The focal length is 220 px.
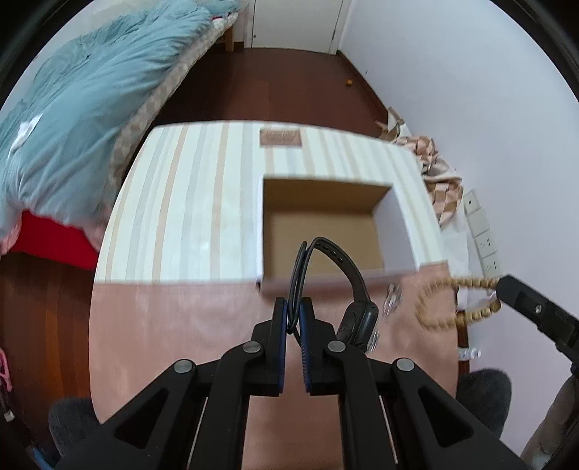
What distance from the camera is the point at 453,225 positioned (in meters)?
0.698

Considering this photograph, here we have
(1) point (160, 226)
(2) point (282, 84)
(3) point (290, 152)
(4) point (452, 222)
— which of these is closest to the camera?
(1) point (160, 226)

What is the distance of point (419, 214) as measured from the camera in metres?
0.350

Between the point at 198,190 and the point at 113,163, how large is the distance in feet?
0.809

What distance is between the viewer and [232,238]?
28.6cm

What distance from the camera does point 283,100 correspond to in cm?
113.8

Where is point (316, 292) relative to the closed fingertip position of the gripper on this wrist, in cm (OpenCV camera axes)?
(3.2, 2.4, 14.3)

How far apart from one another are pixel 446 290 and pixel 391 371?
0.325 meters

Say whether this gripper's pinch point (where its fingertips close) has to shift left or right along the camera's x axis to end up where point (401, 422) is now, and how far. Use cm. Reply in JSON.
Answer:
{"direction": "right", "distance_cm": 3.4}

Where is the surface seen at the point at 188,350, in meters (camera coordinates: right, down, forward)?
(-0.122, 0.125, 0.224)

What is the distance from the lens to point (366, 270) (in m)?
0.293

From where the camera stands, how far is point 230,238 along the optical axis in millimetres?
286

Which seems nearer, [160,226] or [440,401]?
[440,401]

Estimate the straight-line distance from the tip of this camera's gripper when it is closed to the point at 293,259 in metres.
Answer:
0.156

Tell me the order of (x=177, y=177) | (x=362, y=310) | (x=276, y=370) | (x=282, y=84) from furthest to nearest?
1. (x=282, y=84)
2. (x=177, y=177)
3. (x=362, y=310)
4. (x=276, y=370)

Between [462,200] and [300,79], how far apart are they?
52.94 inches

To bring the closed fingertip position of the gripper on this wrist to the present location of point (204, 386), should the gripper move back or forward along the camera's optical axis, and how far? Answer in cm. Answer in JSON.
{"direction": "back", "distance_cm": 6.6}

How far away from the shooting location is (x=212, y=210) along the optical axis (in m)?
0.298

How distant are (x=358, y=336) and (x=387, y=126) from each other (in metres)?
1.003

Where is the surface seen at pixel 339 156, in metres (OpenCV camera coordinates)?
(0.089, -0.162, 0.373)

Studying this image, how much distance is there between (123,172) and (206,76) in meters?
1.387

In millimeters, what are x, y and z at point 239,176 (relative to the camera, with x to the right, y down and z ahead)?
(-80, -106, 325)

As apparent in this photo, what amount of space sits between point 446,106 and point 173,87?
3.549 feet

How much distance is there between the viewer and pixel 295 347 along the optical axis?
0.244 metres

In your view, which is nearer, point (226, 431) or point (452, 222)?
point (226, 431)

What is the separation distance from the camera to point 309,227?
1.004ft

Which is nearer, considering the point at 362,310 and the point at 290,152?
the point at 362,310
